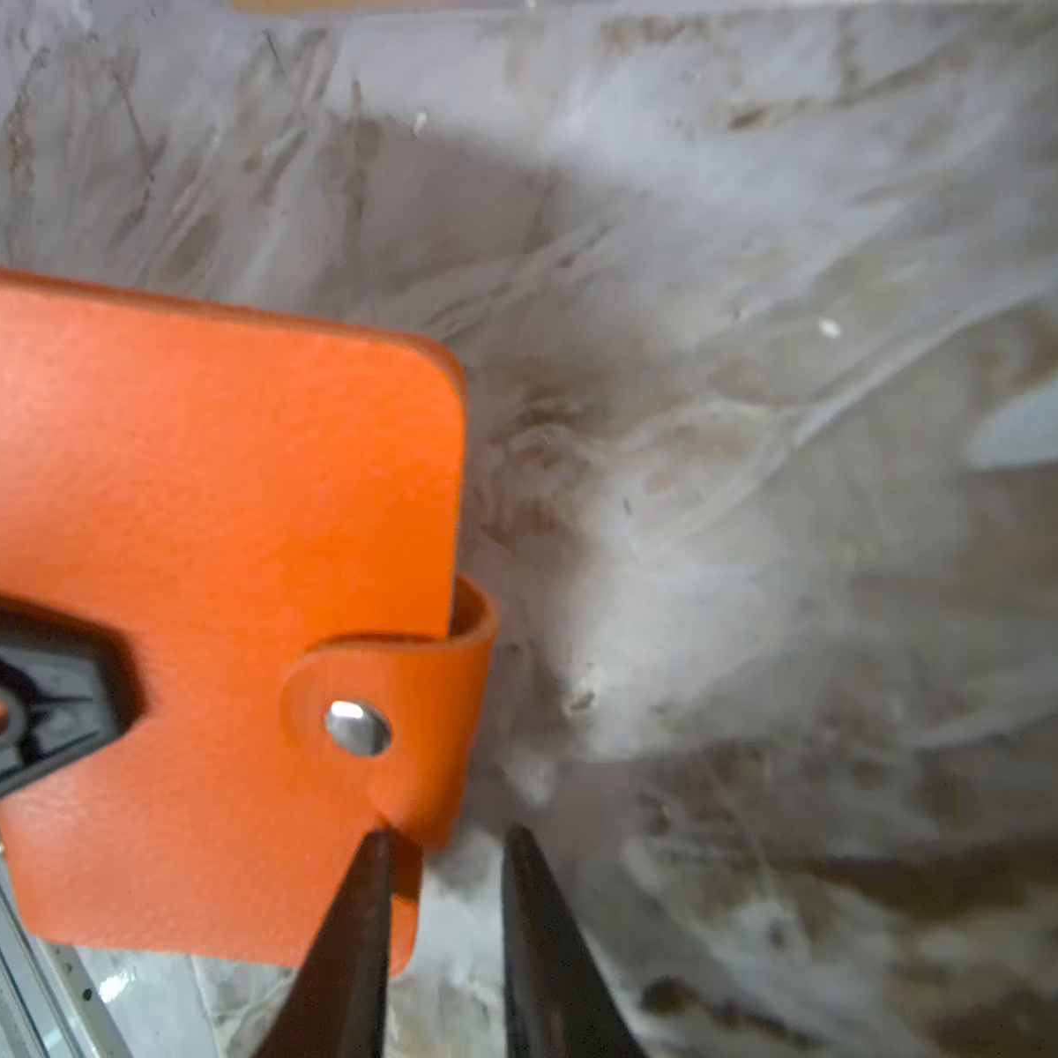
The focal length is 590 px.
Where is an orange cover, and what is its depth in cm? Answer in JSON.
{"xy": [197, 468], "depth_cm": 7.4}
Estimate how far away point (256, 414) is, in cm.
7.0
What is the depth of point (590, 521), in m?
0.092
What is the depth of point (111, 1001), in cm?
20.0
